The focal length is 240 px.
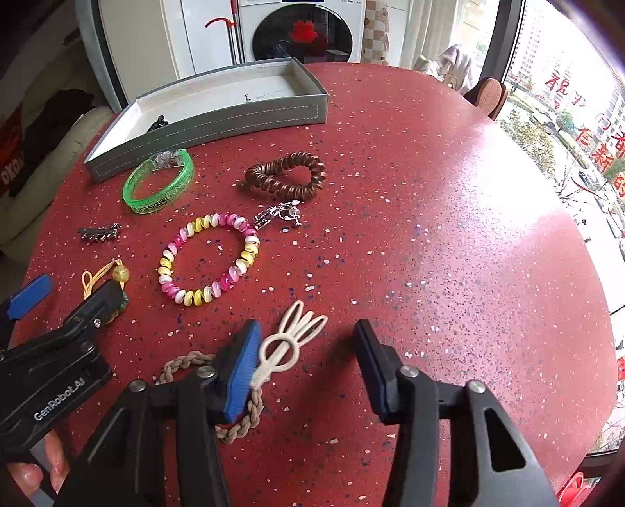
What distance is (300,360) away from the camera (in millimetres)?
120

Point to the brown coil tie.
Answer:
(285, 176)

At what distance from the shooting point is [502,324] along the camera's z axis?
0.405 feet

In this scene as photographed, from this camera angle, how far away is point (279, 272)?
14.4cm

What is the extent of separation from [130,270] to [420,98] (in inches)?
17.42

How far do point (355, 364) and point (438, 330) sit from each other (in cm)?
5.6

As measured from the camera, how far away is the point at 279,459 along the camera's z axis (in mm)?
94

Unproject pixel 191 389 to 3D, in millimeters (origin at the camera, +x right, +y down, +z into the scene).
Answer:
(-37, 40, 64)

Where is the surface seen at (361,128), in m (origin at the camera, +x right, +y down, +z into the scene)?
(0.059, -0.148, 0.222)

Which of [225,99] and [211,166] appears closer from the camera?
[211,166]

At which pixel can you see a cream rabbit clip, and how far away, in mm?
(289, 343), 122 mm

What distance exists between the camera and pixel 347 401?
0.109m

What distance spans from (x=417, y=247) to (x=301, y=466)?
0.153 metres

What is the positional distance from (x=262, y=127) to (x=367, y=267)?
179 mm

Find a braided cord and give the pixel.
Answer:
[253, 415]

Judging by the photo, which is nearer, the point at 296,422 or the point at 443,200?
the point at 296,422

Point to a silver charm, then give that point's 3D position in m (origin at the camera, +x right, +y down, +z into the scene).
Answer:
[279,215], at (-0.017, -0.034, 0.156)

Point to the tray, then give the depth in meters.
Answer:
(219, 117), 0.190 meters

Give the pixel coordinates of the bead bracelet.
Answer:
(209, 259)

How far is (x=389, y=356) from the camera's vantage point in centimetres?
8.7

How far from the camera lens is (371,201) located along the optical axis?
6.70 inches

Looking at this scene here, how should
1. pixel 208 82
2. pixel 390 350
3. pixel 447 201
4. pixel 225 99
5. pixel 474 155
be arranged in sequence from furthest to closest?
pixel 208 82 > pixel 225 99 > pixel 474 155 > pixel 447 201 > pixel 390 350

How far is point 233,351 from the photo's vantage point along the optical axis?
0.089m
